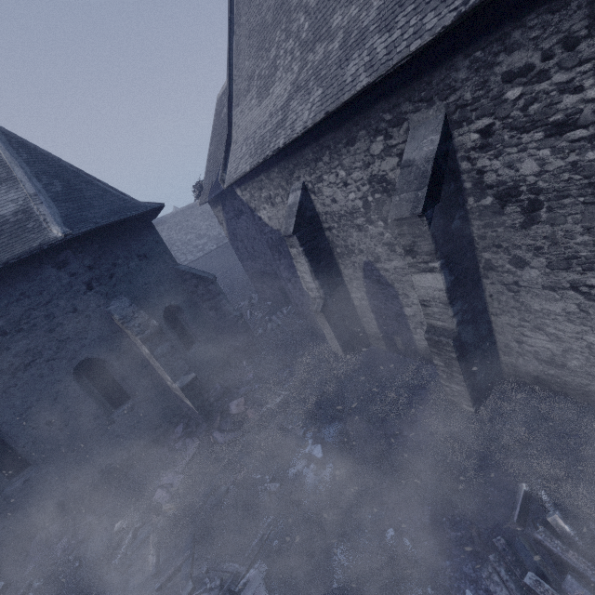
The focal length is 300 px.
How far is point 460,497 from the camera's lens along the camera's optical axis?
17.5 ft

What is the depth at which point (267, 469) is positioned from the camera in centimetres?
716

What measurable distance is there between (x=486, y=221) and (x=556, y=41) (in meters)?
2.37

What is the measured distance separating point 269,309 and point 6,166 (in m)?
12.4

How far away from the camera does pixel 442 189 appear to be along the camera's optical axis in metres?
4.83

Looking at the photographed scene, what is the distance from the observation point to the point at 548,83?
365 centimetres

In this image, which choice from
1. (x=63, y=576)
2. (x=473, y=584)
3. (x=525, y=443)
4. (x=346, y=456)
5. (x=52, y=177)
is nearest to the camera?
(x=473, y=584)

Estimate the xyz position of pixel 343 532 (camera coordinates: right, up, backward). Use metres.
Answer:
(0.84, -4.28, -5.42)

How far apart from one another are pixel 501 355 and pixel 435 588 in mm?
4313

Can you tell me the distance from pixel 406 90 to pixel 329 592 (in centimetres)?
842

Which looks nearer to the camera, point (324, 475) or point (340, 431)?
point (324, 475)

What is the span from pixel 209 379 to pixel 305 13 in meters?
11.5

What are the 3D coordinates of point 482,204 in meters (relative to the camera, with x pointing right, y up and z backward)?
(3.11, 1.57, -5.01)

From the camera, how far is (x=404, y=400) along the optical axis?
7.20 m

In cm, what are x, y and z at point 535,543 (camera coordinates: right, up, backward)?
(354, -365, -442)

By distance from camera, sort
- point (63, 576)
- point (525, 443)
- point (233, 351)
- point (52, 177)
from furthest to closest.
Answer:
1. point (233, 351)
2. point (52, 177)
3. point (63, 576)
4. point (525, 443)

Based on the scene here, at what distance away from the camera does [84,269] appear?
8.48 metres

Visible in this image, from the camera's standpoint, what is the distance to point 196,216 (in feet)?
130

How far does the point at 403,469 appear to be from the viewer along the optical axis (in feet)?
20.2

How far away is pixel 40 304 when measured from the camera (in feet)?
26.5

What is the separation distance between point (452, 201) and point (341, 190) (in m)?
3.02

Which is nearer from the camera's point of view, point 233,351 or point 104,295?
point 104,295

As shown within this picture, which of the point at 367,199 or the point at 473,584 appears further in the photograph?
the point at 367,199
